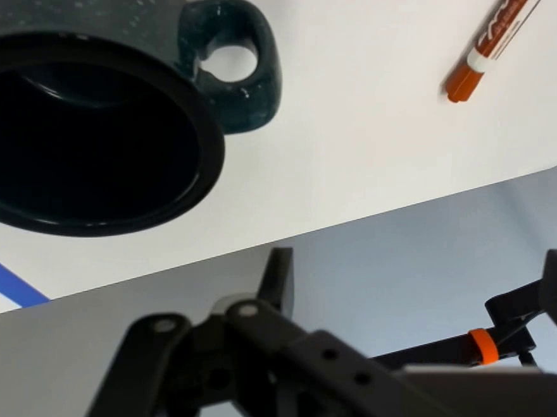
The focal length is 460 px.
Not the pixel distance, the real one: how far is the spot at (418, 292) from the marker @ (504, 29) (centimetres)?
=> The direct distance between the spot at (418, 292) and the marker @ (504, 29) works out to 87.6 cm.
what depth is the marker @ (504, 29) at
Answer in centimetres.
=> From where the picture was taken, the marker @ (504, 29) is about 28.1 cm away.
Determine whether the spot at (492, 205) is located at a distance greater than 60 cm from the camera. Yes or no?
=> yes
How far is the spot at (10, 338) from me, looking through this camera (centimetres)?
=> The z-distance from the camera to the spot at (10, 338) is 116.4 cm.
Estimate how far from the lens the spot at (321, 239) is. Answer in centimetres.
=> From the viewpoint of this photo, the spot at (321, 239) is 116.7 cm away.
